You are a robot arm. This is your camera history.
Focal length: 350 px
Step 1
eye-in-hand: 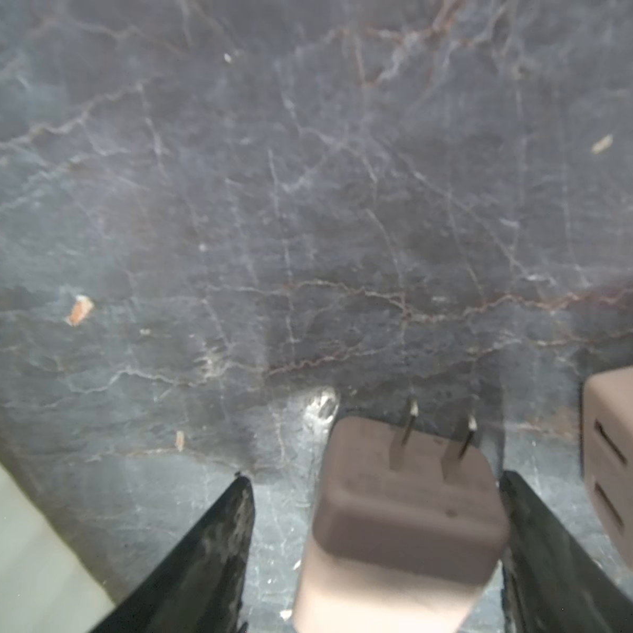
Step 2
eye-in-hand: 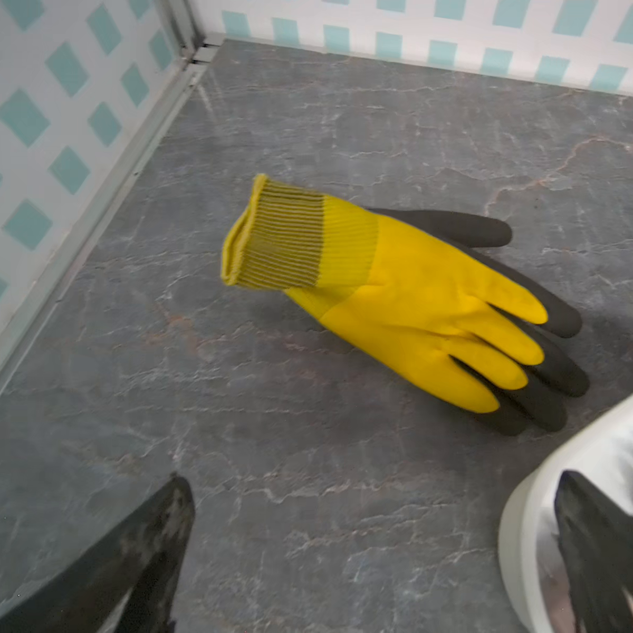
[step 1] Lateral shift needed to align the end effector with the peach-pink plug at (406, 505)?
0.3 inches to the right
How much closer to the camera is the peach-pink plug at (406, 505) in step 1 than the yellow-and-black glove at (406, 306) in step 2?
6.1 inches
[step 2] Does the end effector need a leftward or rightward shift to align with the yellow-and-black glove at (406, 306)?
right
